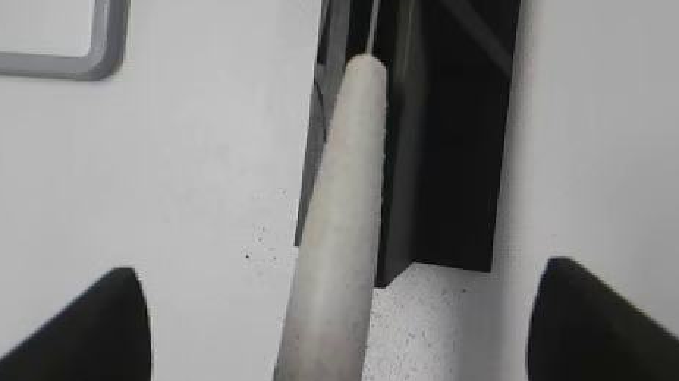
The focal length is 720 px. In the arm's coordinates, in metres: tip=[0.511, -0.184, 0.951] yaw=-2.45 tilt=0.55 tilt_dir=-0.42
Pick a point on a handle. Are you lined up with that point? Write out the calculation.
Handle: pixel (324, 333)
Going straight down, the gripper lands at: (376, 302)
Gap right in the image ≈ -0.009 m
Gap up in the image ≈ -0.005 m
Image right, in the arm's axes = (cos(yaw), sin(yaw)) = (cos(-2.45), sin(-2.45)) = (-0.770, -0.638)
Image up, in the arm's axes = (-sin(yaw), cos(yaw)) = (0.638, -0.770)
Move = gap right × image right + gap up × image up = -0.009 × (-0.770, -0.638) + (-0.005) × (0.638, -0.770) = (0.004, 0.010) m
New position = tip + move = (0.511, -0.184) + (0.004, 0.010) = (0.515, -0.174) m
Length of the move = √(0.004² + 0.010²) = 0.011 m
Lined up (within 0.02 m)? 0.011 < 0.02, so yes
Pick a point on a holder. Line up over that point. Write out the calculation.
Holder: pixel (449, 68)
Going straight down, the gripper lands at: (376, 302)
Gap right in the image ≈ 0.005 m
Gap up in the image ≈ 0.073 m
Image right, in the arm's axes = (cos(yaw), sin(yaw)) = (cos(-2.45), sin(-2.45)) = (-0.770, -0.638)
Image up, in the arm's axes = (-sin(yaw), cos(yaw)) = (0.638, -0.770)
Move = gap right × image right + gap up × image up = 0.005 × (-0.770, -0.638) + 0.073 × (0.638, -0.770) = (0.043, -0.059) m
New position = tip + move = (0.511, -0.184) + (0.043, -0.059) = (0.554, -0.243) m
Length of the move = √(0.043² + (-0.059)²) = 0.073 m
Lined up already (within 0.02 m)? 0.073 ≥ 0.02, so no
